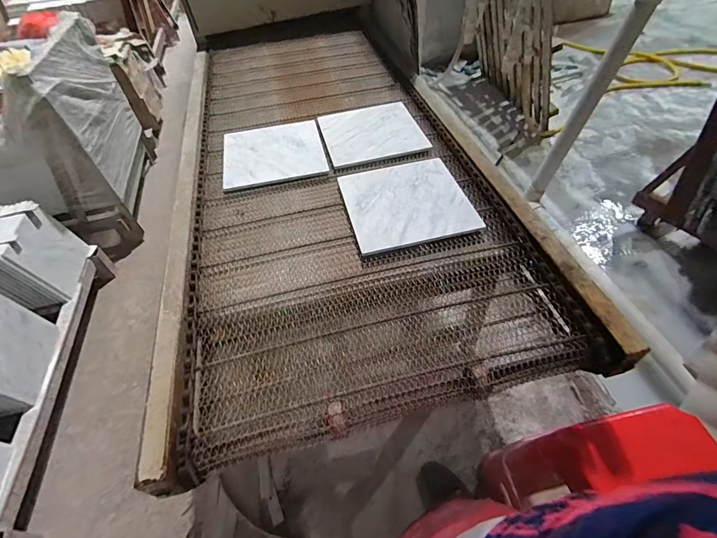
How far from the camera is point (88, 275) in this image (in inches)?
63.71

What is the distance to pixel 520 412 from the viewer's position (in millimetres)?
1304

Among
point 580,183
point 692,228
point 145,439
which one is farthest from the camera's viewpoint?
point 580,183

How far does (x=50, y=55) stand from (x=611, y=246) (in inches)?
99.44

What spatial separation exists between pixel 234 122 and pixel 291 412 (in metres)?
1.039

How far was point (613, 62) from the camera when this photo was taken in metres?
1.354

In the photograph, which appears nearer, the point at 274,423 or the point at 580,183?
the point at 274,423

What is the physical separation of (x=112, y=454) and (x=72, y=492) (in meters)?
0.139

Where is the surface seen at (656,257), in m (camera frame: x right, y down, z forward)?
(1.310, -0.050, 1.615)

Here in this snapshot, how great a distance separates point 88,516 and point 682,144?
3261 millimetres

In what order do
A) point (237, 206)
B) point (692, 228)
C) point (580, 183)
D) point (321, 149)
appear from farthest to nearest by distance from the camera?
point (580, 183)
point (692, 228)
point (321, 149)
point (237, 206)

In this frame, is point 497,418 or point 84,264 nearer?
point 497,418

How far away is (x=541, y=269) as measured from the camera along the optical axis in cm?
78.4

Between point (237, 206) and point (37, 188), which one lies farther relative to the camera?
point (37, 188)

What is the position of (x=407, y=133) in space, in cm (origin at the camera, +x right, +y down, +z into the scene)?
(15.3, -42.4, 114.8)

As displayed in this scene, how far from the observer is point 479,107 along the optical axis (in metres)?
2.598

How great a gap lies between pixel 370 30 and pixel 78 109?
1377 millimetres

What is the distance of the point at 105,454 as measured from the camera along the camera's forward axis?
1288 millimetres

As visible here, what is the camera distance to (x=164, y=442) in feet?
1.974

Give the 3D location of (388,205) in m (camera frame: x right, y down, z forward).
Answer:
(0.077, -0.161, 0.933)

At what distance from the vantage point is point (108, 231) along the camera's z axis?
1801 mm

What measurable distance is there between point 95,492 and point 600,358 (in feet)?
5.071

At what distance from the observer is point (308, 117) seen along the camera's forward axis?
4.143 feet
